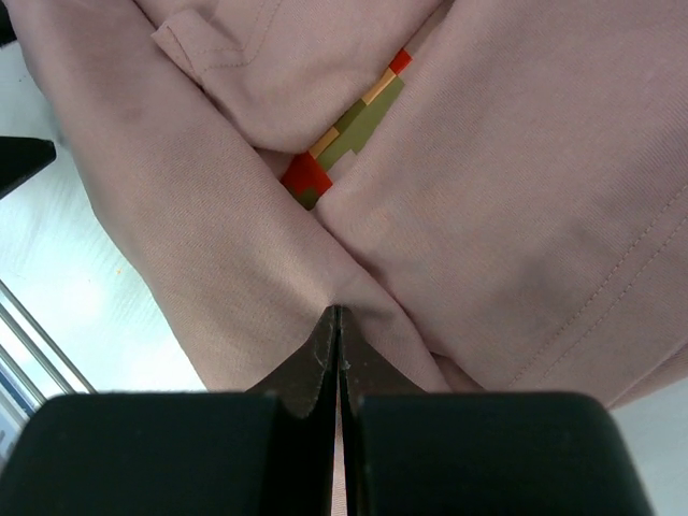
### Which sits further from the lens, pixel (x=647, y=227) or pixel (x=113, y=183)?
pixel (x=113, y=183)

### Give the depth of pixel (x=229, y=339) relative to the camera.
roughly 154 mm

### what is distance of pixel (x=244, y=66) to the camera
roughly 156 mm

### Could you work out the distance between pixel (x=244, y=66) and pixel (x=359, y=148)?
roughly 53 mm

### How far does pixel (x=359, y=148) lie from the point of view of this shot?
roughly 152 mm

